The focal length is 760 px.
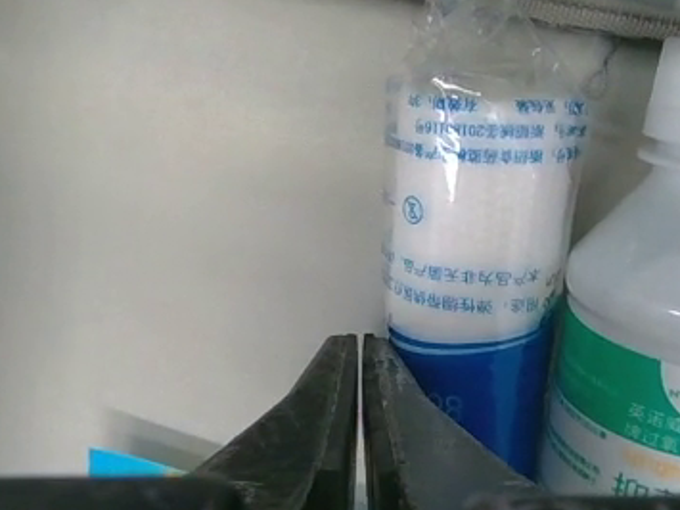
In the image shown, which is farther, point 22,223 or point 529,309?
point 22,223

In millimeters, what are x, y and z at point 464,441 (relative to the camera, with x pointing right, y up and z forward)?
(15, -23, 90)

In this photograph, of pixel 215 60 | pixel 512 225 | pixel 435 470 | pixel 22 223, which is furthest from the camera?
pixel 22 223

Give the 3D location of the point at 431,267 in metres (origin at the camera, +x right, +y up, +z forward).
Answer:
(0.015, -0.002, 0.125)

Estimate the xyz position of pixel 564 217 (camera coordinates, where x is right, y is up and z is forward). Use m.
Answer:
(0.038, 0.006, 0.126)

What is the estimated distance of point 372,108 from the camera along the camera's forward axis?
0.15m

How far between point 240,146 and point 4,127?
0.06 metres

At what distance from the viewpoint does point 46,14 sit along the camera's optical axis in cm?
16.0

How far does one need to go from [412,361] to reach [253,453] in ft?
0.16

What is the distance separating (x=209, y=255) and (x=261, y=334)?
0.068 feet

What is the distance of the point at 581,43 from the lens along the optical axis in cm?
13.3

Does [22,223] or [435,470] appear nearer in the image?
[435,470]

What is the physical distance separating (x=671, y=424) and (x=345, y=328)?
7.3 centimetres

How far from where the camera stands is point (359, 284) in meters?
0.16

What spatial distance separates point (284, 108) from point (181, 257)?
0.04m

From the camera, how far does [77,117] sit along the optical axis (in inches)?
6.50

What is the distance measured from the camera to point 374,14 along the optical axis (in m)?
0.14

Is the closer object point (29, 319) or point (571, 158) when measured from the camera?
point (571, 158)

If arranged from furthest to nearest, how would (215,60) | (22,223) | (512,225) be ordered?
(22,223) → (215,60) → (512,225)

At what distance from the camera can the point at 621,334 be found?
0.367 feet

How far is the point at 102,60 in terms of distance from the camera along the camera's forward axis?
0.16 meters

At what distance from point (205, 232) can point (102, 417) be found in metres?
0.06

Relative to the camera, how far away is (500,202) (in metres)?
0.12
